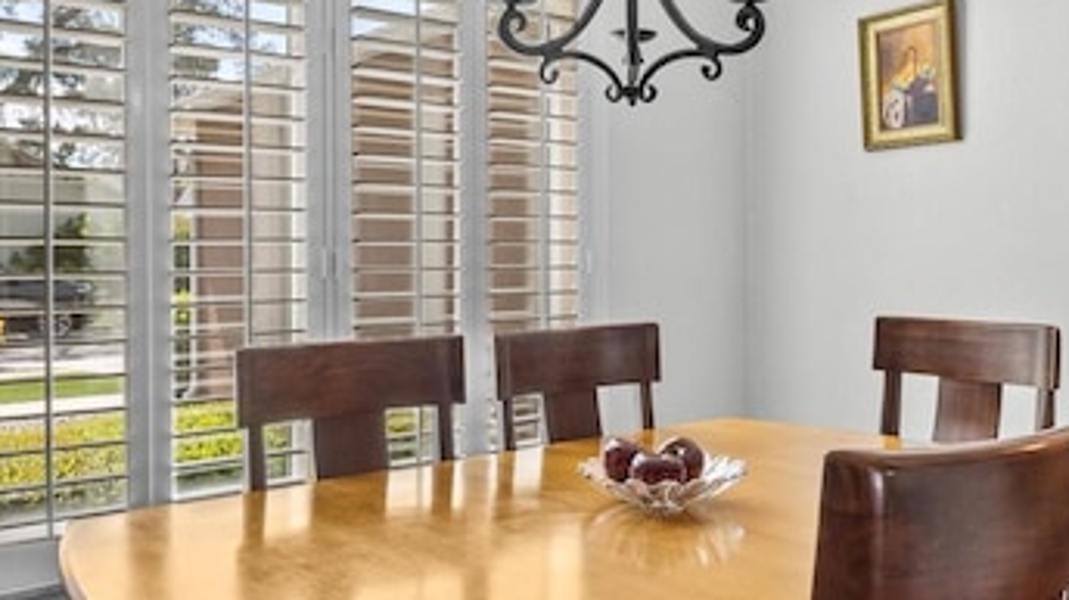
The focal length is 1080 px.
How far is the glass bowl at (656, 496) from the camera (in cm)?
172.3
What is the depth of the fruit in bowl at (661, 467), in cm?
170.9
